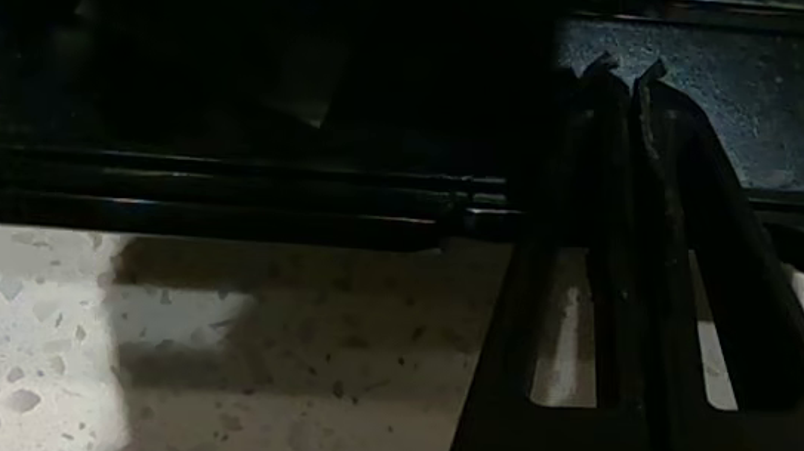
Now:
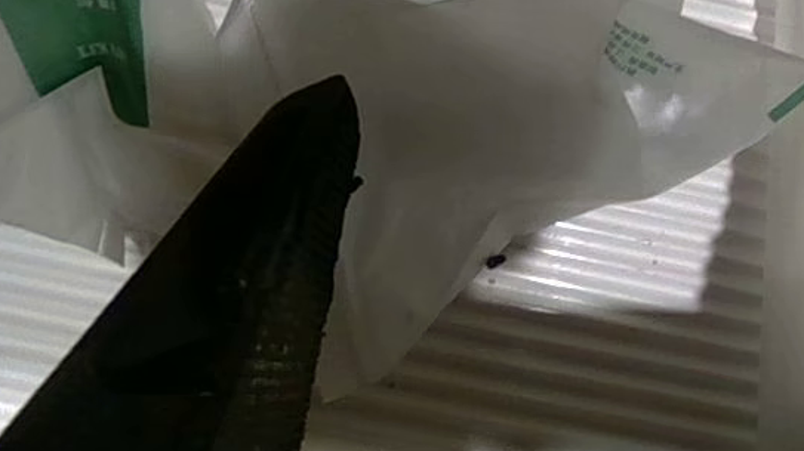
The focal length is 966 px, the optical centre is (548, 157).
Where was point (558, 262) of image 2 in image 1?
out of view
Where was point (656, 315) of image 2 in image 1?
out of view
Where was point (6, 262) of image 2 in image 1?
out of view
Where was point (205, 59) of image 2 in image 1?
out of view
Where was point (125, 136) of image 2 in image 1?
out of view
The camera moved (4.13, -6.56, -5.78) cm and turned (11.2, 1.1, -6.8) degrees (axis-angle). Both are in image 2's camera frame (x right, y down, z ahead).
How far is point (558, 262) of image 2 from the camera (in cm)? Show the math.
Match in image 1: out of view, so can't triangulate
Estimated depth ≈ 16.7 cm
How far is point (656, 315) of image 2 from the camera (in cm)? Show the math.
Match in image 1: out of view, so can't triangulate
Estimated depth ≈ 16.8 cm
